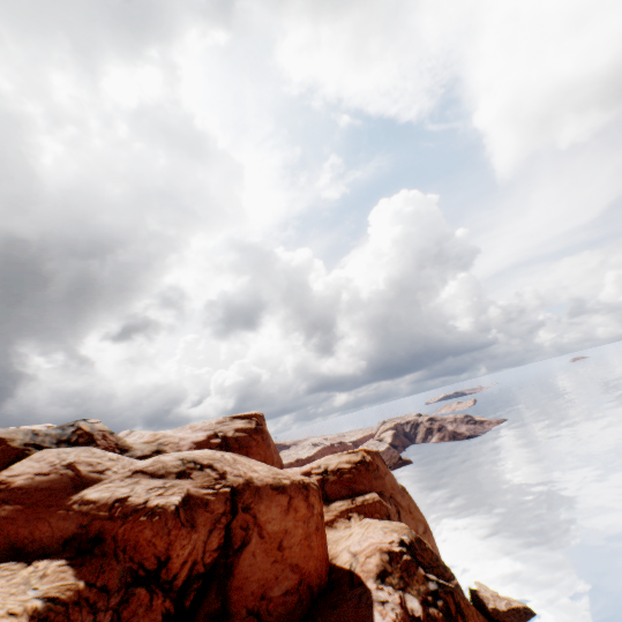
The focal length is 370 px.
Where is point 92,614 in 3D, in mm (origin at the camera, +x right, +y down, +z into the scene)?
(-9934, 13990, 16293)

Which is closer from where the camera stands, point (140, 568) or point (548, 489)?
point (140, 568)

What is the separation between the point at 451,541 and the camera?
57109 mm

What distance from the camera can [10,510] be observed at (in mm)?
19737

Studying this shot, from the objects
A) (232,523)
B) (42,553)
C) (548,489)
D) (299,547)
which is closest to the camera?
(42,553)

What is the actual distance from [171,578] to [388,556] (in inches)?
595

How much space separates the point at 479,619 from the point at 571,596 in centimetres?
2086

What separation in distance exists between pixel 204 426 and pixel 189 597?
54.8ft

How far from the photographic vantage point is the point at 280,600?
2310 centimetres

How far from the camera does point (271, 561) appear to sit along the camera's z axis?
23828 millimetres

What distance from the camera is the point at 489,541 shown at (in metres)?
53.6

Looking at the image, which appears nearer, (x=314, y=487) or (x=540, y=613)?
(x=314, y=487)

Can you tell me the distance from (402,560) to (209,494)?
1477 centimetres

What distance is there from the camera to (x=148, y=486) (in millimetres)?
22793

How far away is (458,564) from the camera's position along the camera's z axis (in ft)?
163

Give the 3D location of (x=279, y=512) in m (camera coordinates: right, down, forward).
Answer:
(-2.22, 14.75, 25.73)

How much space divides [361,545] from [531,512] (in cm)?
4807

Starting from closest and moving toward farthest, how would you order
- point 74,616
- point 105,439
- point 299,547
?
point 74,616 < point 299,547 < point 105,439

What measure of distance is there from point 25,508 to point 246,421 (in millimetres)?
19055

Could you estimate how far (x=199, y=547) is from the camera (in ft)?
67.9

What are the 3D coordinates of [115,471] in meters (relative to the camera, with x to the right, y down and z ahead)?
(-12.90, 10.87, 24.25)

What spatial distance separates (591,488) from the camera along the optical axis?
61342mm

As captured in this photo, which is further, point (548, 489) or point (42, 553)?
point (548, 489)
